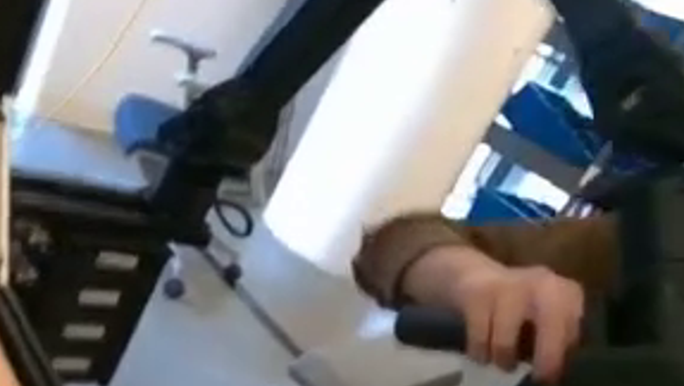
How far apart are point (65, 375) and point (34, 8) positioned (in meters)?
0.41

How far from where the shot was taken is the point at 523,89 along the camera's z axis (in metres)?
3.96

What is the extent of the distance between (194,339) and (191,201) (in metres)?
2.00

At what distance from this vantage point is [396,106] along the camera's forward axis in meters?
3.62

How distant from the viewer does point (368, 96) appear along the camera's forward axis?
3650mm

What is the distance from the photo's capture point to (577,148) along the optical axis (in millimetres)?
3744

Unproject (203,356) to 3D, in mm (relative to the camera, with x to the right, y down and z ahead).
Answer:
(-485, 573, 2653)

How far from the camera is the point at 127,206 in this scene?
2.662ft

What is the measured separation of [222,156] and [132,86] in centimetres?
280.6

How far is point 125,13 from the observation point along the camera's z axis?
3276 mm

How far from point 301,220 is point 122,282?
3.02 metres

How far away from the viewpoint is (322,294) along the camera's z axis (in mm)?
3801

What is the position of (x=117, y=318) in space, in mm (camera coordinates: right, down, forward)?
(-246, 137, 819)

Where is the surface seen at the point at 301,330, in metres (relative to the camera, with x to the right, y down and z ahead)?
(-0.176, 0.582, 3.280)

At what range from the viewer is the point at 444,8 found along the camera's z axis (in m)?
3.51

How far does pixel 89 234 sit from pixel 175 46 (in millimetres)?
2828

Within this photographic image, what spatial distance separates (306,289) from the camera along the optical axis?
3.76m

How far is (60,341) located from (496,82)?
3038 mm
